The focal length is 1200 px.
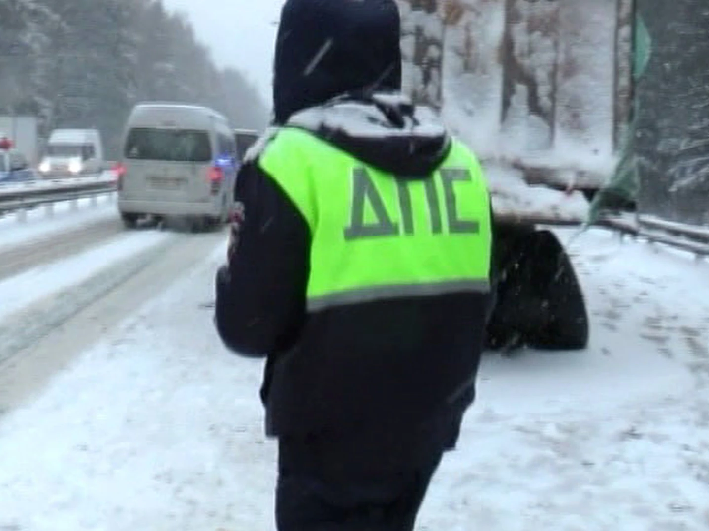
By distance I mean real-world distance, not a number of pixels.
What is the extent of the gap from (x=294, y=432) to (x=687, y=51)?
30542 millimetres

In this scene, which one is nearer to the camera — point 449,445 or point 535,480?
point 449,445

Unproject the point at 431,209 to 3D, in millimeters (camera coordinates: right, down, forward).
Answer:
(162, -120, 2560)

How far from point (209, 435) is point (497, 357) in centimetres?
336

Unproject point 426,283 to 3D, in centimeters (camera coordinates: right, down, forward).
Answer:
(15, 4, 252)

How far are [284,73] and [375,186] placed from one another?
35 cm

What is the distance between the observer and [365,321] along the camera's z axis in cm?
247

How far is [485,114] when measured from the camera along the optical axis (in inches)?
338

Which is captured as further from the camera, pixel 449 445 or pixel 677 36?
pixel 677 36

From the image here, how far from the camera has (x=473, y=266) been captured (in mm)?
2633

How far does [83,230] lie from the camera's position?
24.6m

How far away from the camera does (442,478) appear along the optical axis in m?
6.34

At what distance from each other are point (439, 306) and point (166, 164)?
2299 centimetres

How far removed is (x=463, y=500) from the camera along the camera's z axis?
5.94 meters

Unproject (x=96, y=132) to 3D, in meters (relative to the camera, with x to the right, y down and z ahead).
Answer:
(-11.75, -6.06, 54.47)

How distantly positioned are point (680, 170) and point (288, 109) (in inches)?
1166

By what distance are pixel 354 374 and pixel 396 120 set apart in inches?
22.1

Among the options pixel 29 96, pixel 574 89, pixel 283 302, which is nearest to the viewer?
pixel 283 302

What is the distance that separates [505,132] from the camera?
8577 millimetres

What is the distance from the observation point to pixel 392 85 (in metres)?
2.69

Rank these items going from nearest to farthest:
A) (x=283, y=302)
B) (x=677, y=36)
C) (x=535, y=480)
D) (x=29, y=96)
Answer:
(x=283, y=302) → (x=535, y=480) → (x=677, y=36) → (x=29, y=96)

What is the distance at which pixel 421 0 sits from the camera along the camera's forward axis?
8601mm

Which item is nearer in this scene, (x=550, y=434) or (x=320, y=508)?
(x=320, y=508)
